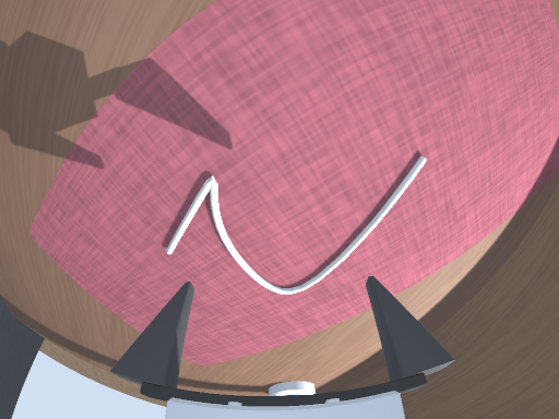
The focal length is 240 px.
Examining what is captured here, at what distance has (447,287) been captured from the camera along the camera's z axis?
0.257 metres

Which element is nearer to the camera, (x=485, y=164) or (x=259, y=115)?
(x=259, y=115)

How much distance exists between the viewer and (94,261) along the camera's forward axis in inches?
7.90

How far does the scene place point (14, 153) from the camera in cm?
13.2

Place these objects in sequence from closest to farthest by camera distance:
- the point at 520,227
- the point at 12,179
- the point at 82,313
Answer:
the point at 12,179
the point at 520,227
the point at 82,313

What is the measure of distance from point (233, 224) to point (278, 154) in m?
0.066

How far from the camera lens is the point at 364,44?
0.405ft

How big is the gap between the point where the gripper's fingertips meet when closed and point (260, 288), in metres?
0.109

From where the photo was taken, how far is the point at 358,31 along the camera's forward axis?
0.390 ft

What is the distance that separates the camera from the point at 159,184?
0.541 ft

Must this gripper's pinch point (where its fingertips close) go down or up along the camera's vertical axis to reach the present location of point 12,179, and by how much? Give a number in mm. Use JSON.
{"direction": "up", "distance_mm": 73}

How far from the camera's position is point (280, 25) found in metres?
0.117

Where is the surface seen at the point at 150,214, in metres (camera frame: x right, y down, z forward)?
(-0.105, 0.004, 0.177)

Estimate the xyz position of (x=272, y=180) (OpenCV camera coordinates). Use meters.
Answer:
(-0.005, -0.020, 0.169)

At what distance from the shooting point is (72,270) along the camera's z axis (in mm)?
207

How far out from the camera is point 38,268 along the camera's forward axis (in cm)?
20.7

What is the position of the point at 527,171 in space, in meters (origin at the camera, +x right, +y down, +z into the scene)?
(0.294, -0.045, 0.175)

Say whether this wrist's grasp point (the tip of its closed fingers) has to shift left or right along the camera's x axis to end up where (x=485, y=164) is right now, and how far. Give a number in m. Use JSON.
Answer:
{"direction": "right", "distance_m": 0.196}

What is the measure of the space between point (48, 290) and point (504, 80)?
1.994 ft

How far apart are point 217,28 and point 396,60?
0.118 meters

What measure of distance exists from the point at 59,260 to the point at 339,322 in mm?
350

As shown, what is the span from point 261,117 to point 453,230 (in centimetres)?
21.8

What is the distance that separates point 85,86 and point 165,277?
0.184 m

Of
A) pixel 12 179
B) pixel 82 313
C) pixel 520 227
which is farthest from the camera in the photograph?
pixel 82 313

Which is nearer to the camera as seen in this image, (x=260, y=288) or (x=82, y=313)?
(x=260, y=288)

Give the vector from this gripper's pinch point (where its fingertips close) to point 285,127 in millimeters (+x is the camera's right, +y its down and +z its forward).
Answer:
(4, -94, 27)
